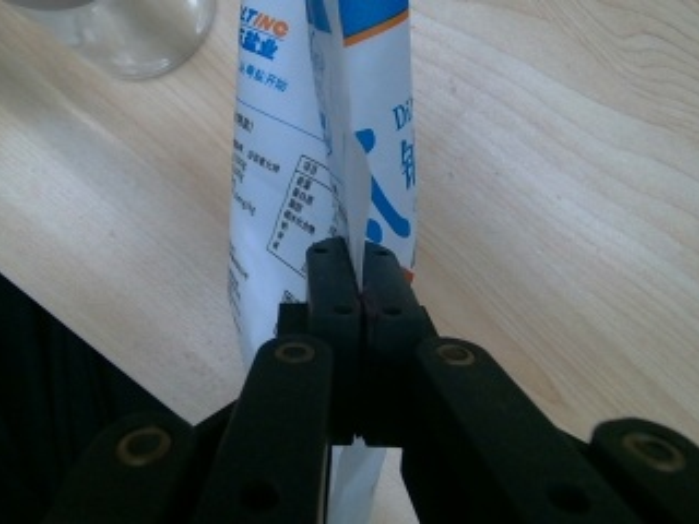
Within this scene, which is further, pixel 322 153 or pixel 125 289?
pixel 125 289

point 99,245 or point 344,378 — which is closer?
point 344,378

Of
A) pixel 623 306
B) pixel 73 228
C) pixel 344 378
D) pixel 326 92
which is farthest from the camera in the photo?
pixel 623 306

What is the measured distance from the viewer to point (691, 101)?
0.244m

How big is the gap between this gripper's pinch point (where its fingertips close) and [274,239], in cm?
4.5

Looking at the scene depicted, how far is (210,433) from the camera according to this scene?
0.209ft

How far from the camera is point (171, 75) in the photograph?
0.226 m

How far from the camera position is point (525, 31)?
9.29 inches

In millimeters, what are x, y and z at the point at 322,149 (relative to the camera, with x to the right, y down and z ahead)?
(-8, -32, 134)

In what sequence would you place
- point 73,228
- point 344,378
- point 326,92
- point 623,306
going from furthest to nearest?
point 623,306, point 73,228, point 326,92, point 344,378

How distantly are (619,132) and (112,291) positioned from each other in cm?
26.3

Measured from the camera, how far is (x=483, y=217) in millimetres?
241

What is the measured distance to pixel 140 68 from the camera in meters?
0.216

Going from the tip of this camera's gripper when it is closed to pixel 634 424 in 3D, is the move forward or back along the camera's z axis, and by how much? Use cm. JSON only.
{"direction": "back", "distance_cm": 4.9}

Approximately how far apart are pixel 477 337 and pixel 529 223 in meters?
0.062

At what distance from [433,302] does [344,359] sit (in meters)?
0.166

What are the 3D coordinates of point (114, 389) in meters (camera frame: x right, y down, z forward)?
(-0.150, 0.082, 0.291)

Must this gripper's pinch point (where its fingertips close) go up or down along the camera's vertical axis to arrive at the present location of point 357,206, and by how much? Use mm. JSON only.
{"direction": "up", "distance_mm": 18}

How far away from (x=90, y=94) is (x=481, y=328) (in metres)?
0.227

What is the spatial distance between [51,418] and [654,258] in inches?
14.16

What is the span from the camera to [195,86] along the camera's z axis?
22.7 centimetres

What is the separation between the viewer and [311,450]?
0.175ft

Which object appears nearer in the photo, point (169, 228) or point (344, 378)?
point (344, 378)

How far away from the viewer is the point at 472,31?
0.768 ft

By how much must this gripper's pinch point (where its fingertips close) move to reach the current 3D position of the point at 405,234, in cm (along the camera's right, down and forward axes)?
(1.7, -1.4, 2.5)

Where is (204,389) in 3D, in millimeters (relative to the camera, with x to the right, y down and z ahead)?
(-74, 65, 237)

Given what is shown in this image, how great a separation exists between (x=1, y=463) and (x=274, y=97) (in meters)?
0.298
